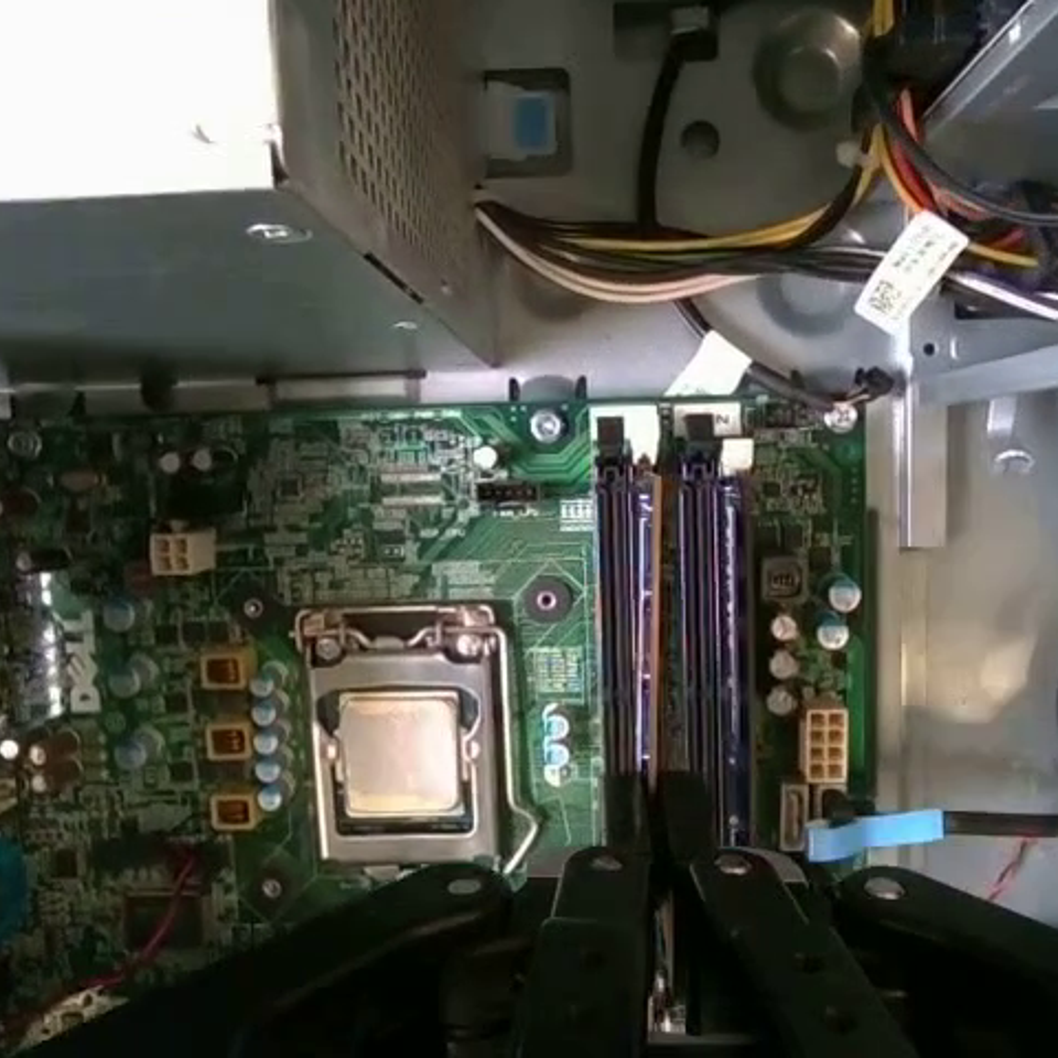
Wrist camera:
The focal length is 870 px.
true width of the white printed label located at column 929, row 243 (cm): 1.3
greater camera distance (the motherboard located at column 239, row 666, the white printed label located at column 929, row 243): motherboard
